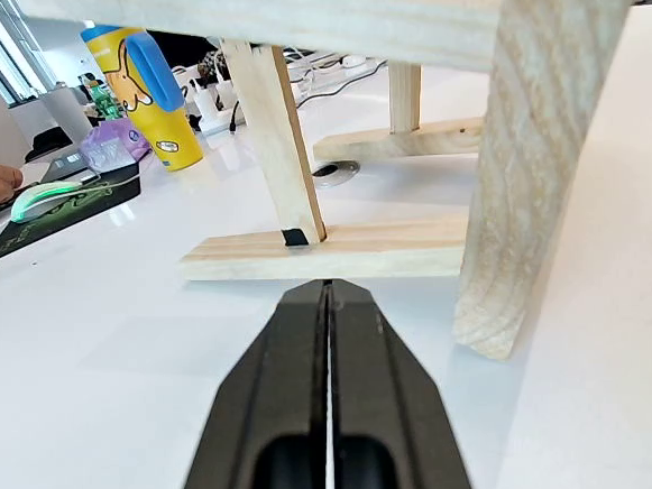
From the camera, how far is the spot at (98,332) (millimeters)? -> Estimated at 253 mm.
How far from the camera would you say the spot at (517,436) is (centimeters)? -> Roughly 12.4 cm from the viewpoint.
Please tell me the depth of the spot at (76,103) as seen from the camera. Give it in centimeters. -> Its depth is about 102.8 cm.
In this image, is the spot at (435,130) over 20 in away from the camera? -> no
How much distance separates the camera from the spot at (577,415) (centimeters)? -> That's 12.5 cm.
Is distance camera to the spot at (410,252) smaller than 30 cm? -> yes
